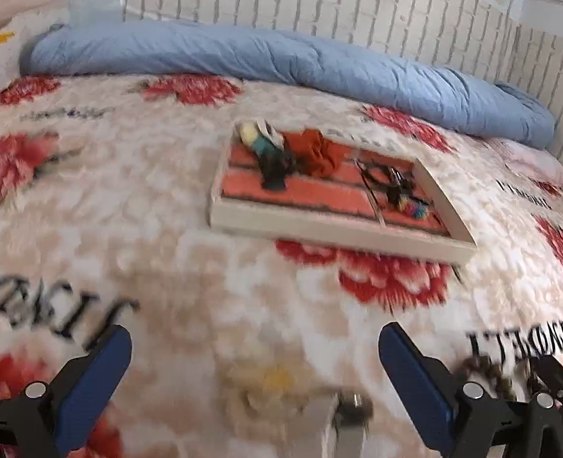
1. dist the spot at (185,318) to the spot at (209,64) (centimeters)? Return JSON.
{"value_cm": 76.5}
2. Can you tell how far the spot at (405,305) is from the camera (centimeters)? Return JSON.
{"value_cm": 28.0}
3. What distance is the spot at (391,151) from the camera at (centimeters)? Return JSON.
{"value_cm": 50.4}
4. So how far away from us is the spot at (209,64) in this picture (centimeters)? Return JSON.
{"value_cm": 75.0}
5. Compute the depth of the spot at (361,253) in camera coordinates. Report lengths in centimeters. Return JSON.
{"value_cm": 32.6}
